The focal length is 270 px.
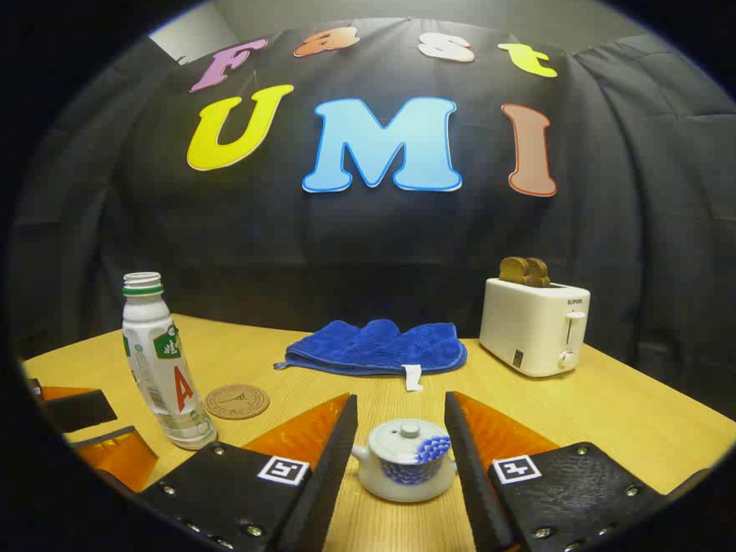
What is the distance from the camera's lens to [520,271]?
0.44 meters

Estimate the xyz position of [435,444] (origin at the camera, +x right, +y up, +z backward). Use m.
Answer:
(0.042, -0.129, -0.142)

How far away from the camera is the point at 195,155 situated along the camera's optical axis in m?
0.59

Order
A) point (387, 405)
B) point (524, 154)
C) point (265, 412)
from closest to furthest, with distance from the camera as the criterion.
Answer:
1. point (265, 412)
2. point (387, 405)
3. point (524, 154)

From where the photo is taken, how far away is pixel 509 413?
0.26 m

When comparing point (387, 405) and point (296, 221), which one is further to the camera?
point (296, 221)

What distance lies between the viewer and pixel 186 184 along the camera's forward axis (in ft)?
2.05

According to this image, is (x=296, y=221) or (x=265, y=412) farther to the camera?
(x=296, y=221)

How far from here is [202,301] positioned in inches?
26.11

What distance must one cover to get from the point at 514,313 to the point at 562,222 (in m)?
0.41

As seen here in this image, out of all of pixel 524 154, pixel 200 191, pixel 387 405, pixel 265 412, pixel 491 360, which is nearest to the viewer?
pixel 265 412

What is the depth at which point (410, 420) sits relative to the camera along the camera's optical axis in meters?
0.17

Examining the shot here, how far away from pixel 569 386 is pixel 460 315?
34.5 cm

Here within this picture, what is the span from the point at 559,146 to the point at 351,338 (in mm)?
861

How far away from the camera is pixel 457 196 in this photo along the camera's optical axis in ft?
1.95

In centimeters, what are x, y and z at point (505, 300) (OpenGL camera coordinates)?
(25.7, -5.3, -44.8)

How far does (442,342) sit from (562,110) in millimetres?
972

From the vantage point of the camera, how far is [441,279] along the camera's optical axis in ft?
1.99

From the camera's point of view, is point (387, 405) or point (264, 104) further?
point (264, 104)

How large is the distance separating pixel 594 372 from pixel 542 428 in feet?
0.74

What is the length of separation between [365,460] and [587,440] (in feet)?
0.79

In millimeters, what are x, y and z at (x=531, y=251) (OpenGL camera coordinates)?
(422, 75, -594)

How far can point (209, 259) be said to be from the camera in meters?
0.65
